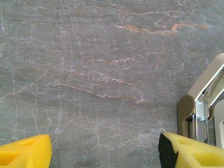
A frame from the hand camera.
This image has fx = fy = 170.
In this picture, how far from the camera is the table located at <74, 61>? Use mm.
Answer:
About 184 mm.
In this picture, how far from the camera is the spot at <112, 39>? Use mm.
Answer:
About 215 mm.
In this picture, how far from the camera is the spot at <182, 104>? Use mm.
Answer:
About 200 mm.
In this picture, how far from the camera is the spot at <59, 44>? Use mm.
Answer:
About 186 mm.
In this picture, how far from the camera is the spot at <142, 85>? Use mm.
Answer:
About 203 mm.
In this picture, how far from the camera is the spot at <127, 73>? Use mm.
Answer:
About 202 mm.
